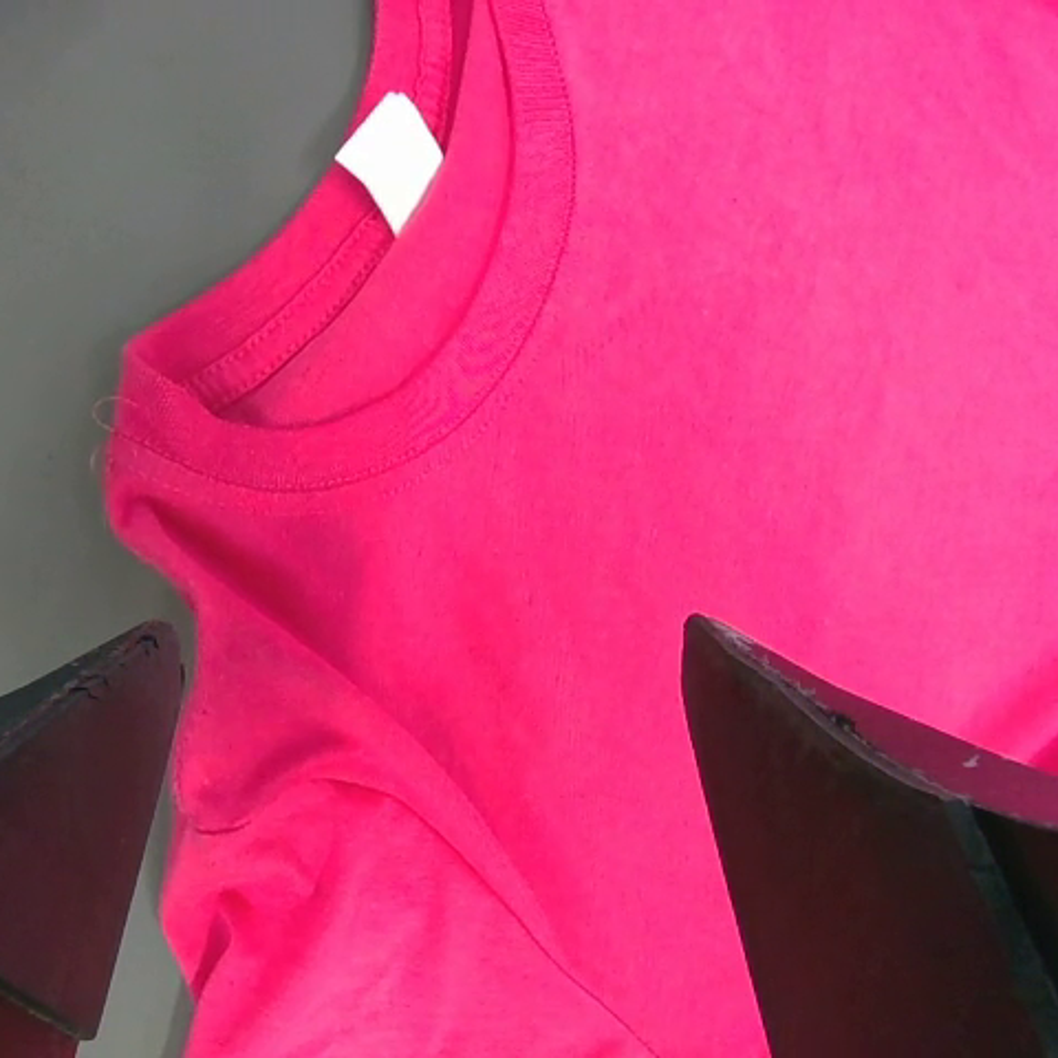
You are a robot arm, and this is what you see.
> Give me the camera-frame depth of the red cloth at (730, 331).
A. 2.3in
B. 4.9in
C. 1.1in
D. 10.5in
D
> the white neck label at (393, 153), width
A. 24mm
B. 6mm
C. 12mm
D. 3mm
A
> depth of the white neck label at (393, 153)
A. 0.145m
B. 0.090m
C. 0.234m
C
